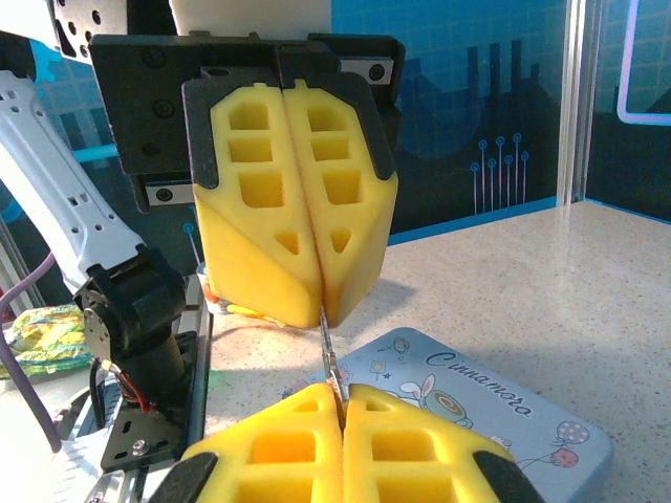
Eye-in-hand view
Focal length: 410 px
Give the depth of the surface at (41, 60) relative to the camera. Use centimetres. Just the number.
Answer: 56.2
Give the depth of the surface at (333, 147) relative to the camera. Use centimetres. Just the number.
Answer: 10.8
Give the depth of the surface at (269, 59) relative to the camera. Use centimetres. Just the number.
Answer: 12.6
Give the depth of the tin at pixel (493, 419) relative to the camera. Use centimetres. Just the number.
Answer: 24.7
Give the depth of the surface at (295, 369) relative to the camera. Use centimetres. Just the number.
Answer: 44.1
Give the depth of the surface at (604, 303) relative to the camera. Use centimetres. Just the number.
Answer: 46.7
